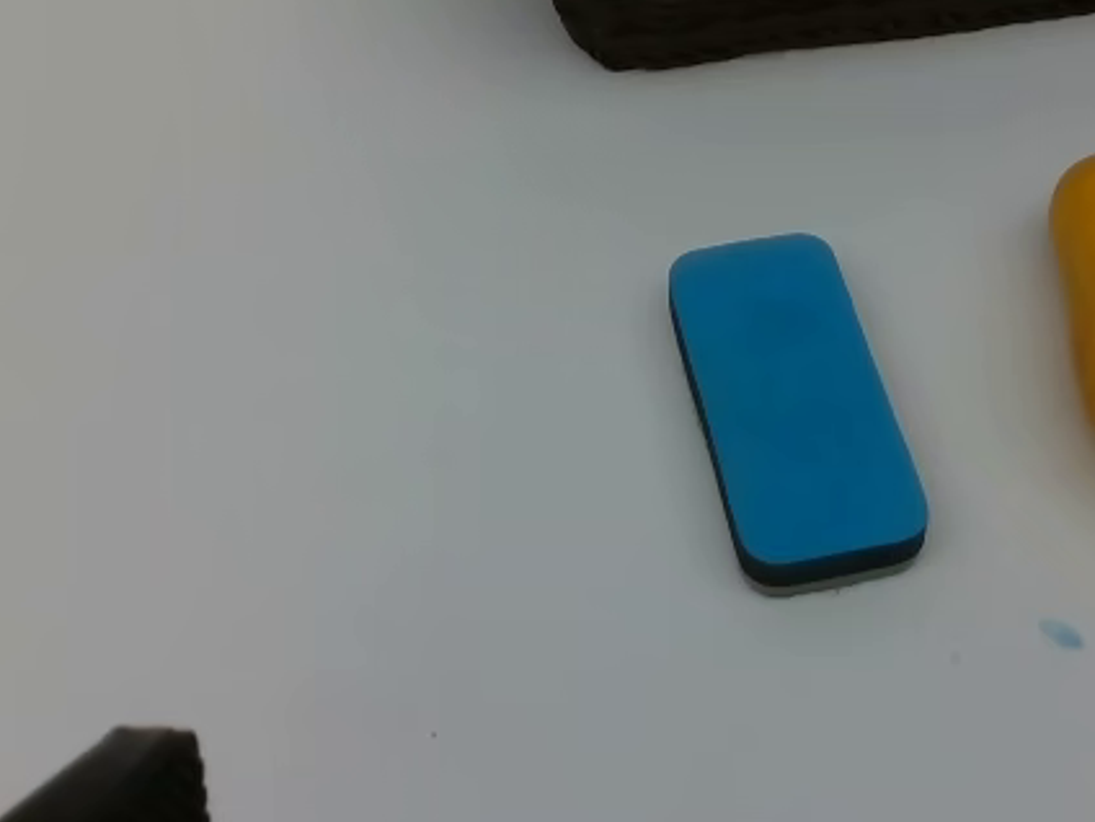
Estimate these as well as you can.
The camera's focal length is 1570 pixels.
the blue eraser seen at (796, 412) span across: 0.050 m
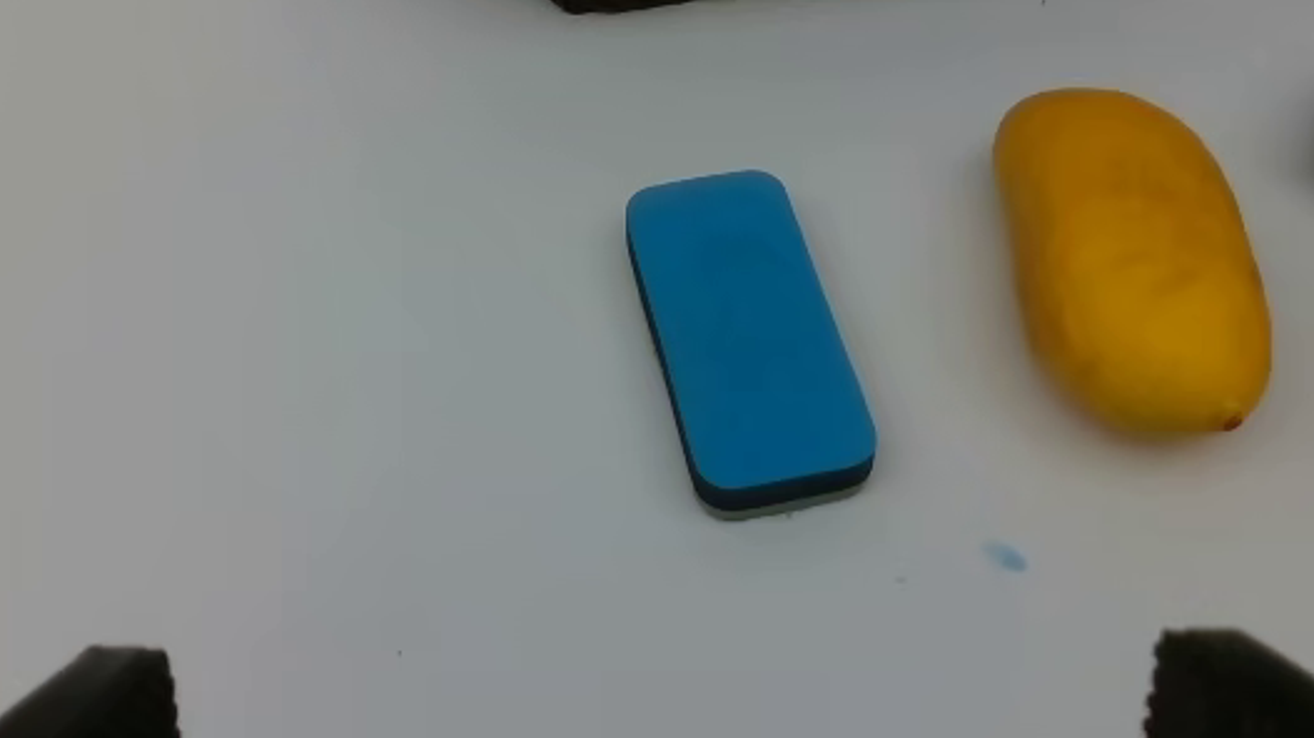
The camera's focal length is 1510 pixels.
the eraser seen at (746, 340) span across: 0.050 m
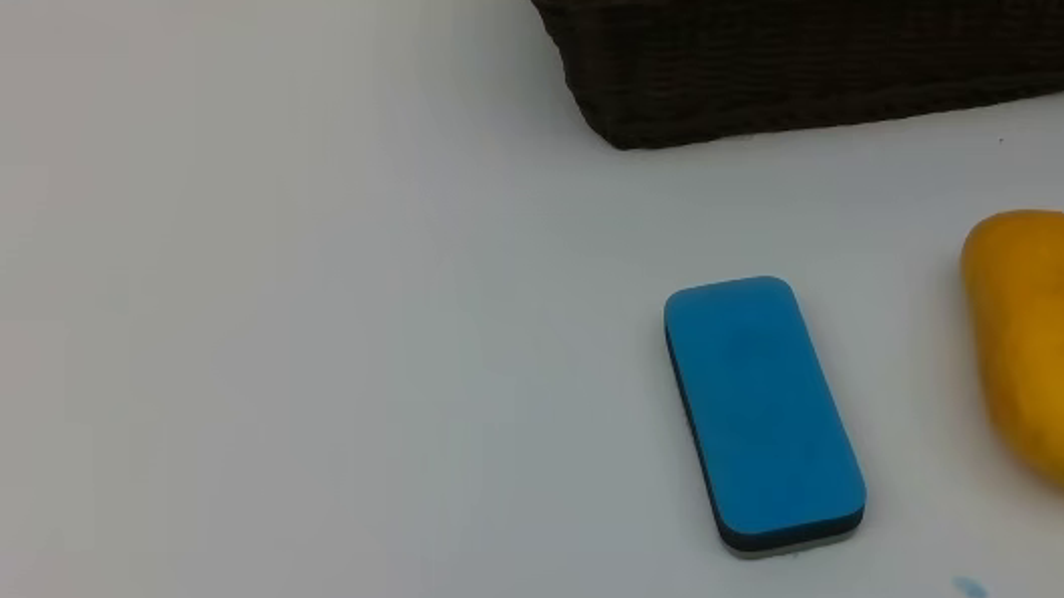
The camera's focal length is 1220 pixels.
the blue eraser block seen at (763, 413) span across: 0.050 m
